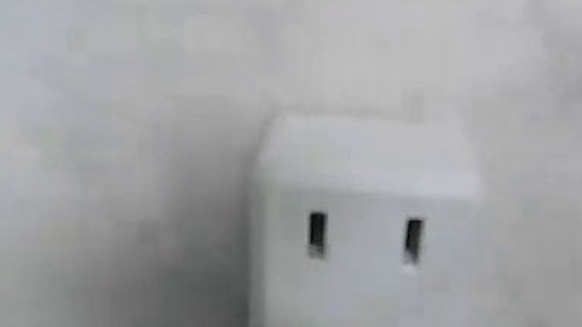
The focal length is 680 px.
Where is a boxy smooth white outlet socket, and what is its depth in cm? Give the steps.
Position in the image: (366, 206)
Edges: (250, 280), (468, 296)
Span in the image = √((468 − 250)² + (296 − 280)²) = 219 px
Real span ≈ 3.1 cm
Distance = focal length × real span / span in the image = 680 × 3.1 / 219 = 9.6 cm
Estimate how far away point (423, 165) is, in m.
0.091
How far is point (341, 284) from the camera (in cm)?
9.5
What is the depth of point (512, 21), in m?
0.096
